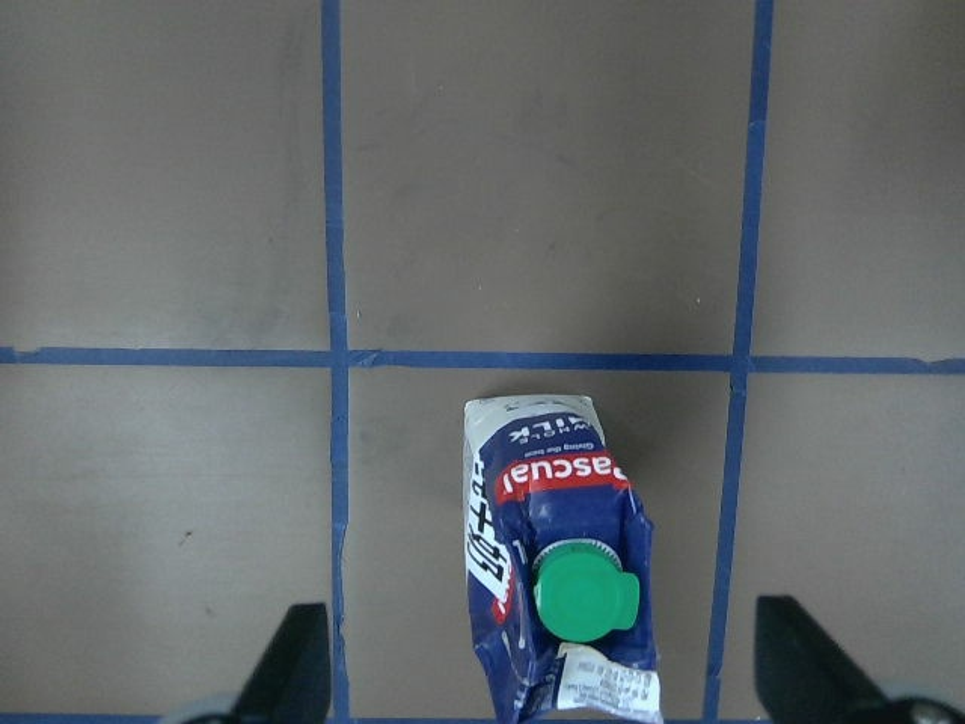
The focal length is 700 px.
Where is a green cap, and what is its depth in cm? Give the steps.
Position in the image: (588, 599)
Edges: (534, 592), (638, 592)
Span in pixels = 638 - 534 = 104 px
Real span ≈ 3.5 cm
Distance = focal length * real span / span in pixels = 700 * 3.5 / 104 = 23.6 cm
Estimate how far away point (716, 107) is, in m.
0.389
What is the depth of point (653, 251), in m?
0.402
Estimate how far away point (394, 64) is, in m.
0.382
